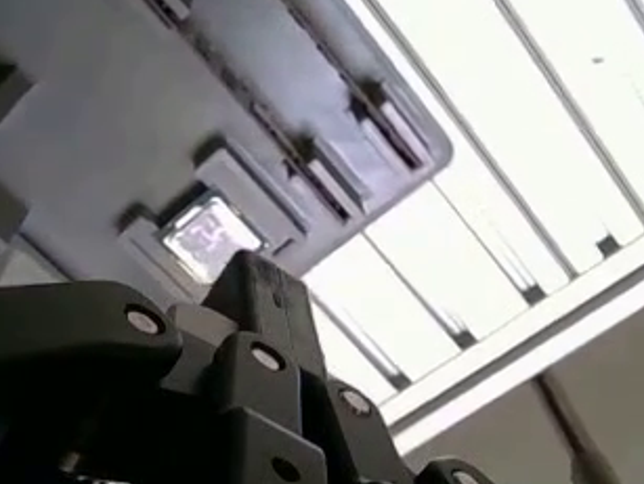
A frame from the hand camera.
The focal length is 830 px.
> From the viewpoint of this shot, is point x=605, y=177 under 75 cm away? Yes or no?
Yes.
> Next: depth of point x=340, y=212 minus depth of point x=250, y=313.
Approx. 23.1 cm.
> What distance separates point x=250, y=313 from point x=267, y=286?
Approx. 1.2 cm.
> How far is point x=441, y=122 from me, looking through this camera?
Approx. 37.1 cm.
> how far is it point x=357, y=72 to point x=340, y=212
Approx. 5.9 cm.
